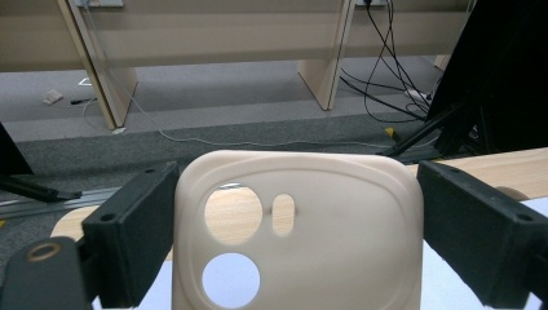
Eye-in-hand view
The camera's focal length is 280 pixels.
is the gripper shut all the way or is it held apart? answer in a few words held apart, around an object
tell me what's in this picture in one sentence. a dark gripper holds a beige phone case with camera cutouts in front of a wooden desk, with a grey floor, loose cables and wooden desk panels behind it.
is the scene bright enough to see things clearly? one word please yes
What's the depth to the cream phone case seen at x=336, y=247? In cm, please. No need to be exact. 9 cm from the camera.
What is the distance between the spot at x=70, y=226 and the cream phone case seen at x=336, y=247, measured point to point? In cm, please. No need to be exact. Somewhere around 34 cm.
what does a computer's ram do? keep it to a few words holds data in use temporarily
